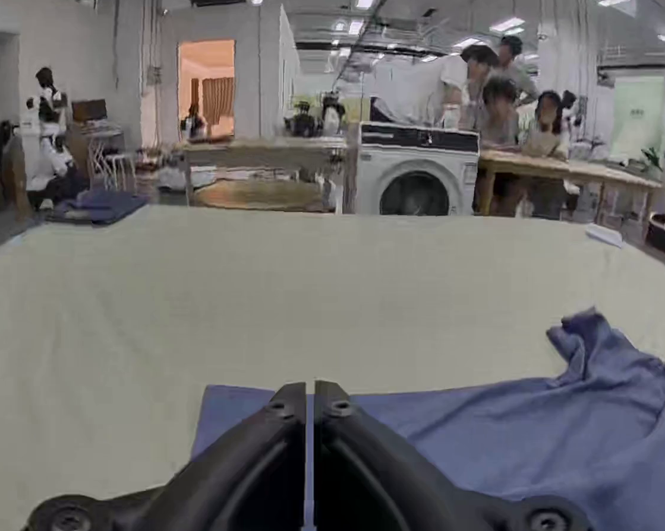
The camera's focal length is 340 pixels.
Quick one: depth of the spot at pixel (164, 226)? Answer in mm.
823 millimeters
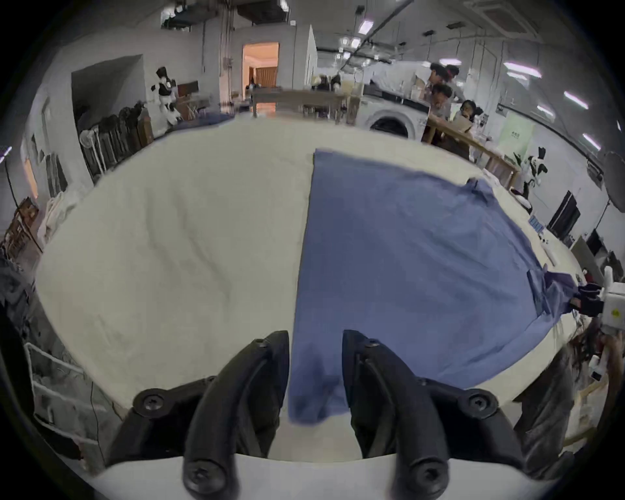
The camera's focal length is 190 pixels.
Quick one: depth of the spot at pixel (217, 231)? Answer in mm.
217 millimeters
